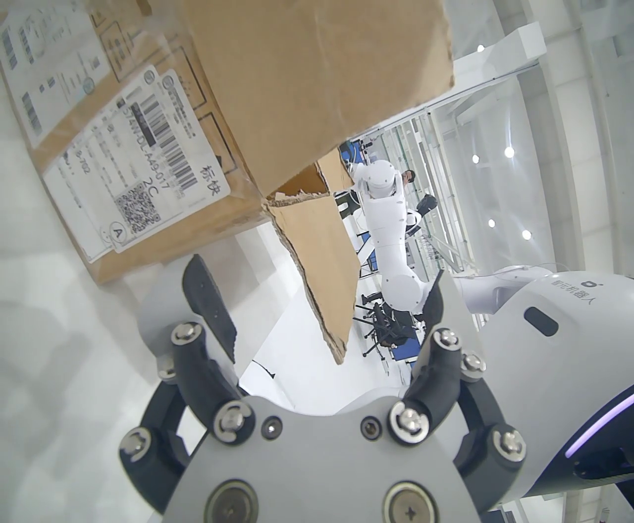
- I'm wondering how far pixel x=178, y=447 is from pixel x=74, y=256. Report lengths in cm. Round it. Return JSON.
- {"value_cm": 19}
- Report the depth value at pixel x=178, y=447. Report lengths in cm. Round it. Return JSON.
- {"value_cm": 7}
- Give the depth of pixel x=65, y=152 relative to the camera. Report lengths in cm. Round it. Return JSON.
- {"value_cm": 14}
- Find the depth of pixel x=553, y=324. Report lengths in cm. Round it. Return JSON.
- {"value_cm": 31}
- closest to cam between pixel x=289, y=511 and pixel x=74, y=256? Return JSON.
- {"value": "pixel x=289, y=511"}
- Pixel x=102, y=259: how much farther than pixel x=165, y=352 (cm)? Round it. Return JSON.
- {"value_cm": 8}
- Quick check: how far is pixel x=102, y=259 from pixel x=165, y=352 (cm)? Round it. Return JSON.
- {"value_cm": 13}
